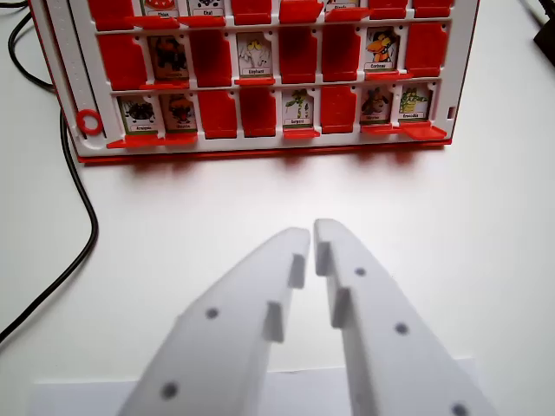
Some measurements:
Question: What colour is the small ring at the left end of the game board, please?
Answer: Red

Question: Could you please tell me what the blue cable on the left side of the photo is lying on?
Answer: The cable on the left is actually black, and it is lying on a white surface.

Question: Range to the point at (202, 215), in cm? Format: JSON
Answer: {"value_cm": 23.6}

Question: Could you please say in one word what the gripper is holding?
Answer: Nothing

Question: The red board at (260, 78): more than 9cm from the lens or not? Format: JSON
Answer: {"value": true}

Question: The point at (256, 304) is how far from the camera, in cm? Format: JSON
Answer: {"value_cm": 6.5}

